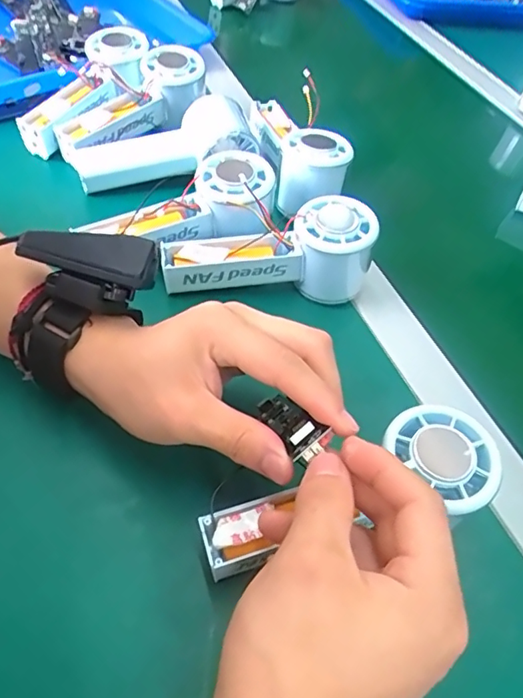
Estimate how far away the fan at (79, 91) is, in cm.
48.0
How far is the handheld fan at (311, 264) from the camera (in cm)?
38.6
